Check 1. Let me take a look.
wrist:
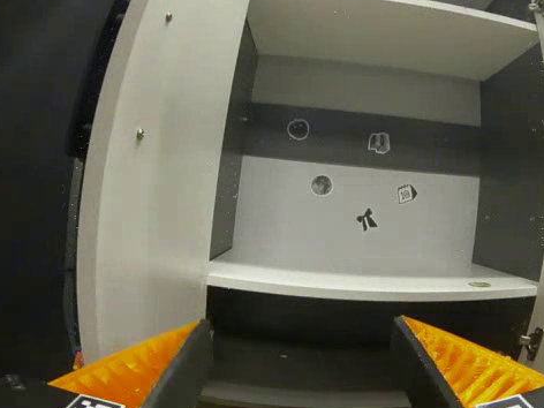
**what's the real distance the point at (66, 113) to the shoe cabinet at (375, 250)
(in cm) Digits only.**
96.8

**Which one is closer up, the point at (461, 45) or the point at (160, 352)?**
point at (160, 352)

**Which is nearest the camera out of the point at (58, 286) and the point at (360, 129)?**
point at (360, 129)

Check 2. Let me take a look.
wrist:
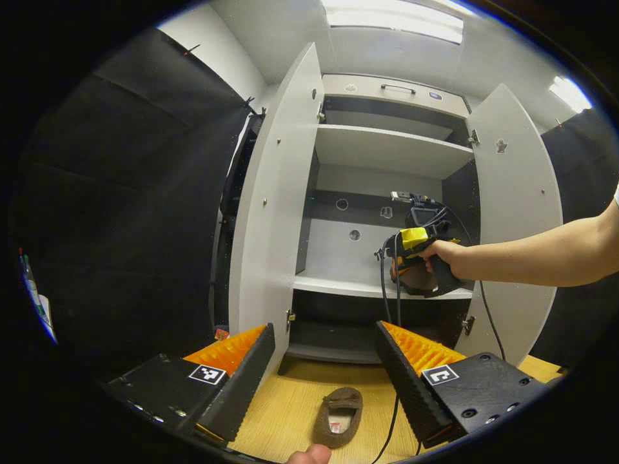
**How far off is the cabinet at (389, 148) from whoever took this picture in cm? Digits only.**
55.1

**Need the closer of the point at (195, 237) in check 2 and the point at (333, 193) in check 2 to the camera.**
point at (333, 193) in check 2

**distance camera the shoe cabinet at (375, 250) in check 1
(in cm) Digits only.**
68.6

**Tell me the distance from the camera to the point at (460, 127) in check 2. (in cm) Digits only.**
48.7

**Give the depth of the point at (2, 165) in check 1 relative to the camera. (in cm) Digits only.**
77.3

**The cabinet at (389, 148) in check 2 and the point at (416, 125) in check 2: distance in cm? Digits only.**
21.4

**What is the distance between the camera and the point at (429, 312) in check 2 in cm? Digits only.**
60.4

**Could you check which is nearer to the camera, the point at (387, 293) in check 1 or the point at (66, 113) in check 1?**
point at (387, 293) in check 1

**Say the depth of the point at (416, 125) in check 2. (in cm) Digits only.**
58.8

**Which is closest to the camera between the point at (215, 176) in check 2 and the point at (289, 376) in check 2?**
point at (289, 376) in check 2

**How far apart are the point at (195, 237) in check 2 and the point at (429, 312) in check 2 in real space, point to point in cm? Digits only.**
112.8

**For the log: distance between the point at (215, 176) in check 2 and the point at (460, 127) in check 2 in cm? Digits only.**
119.7

